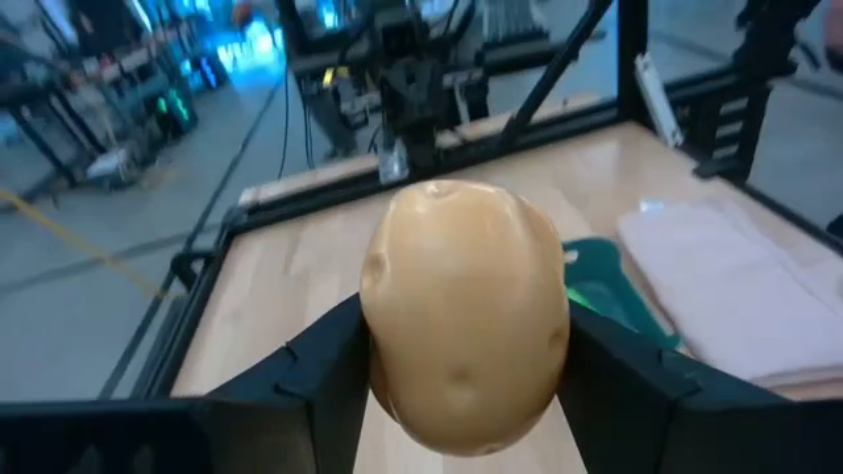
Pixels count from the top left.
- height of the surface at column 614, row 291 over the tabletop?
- ~1.7 centimetres.
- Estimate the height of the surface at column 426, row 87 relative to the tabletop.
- ~20.9 centimetres.
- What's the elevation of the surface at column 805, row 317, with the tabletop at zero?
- ~1.8 centimetres.
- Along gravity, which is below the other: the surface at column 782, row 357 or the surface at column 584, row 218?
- The surface at column 584, row 218.
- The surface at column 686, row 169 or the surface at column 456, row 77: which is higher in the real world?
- The surface at column 456, row 77.
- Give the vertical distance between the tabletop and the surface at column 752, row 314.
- ~1.5 centimetres.
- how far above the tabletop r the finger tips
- ~27.3 centimetres.
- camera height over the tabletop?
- ~35.4 centimetres.
